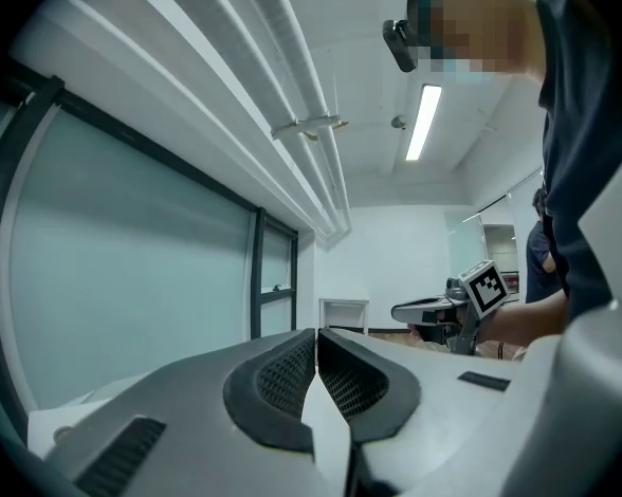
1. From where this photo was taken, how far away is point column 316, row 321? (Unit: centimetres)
237.9 centimetres.
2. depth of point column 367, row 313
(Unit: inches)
100.4 inches.
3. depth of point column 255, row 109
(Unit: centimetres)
Somewhere near 78.1 centimetres.
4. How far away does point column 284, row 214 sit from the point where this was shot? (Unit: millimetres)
Roughly 1767 millimetres.
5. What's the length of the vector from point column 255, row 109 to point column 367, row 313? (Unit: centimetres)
About 297.6 centimetres, straight-line.
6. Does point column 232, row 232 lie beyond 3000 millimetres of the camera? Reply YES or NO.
NO
